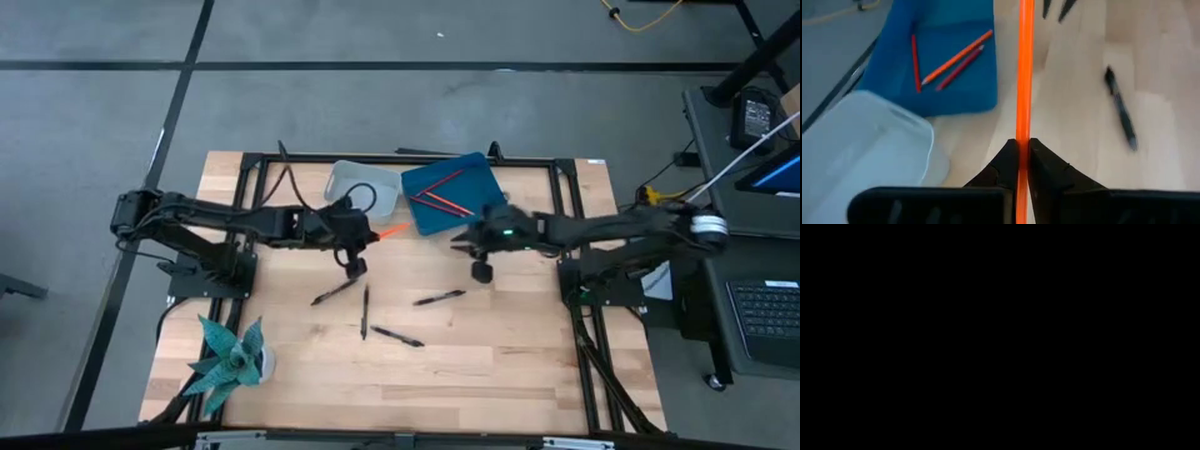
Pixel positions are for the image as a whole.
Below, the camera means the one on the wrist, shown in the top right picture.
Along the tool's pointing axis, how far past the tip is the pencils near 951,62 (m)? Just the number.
0.268
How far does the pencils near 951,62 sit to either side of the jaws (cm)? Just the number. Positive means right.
-10.2
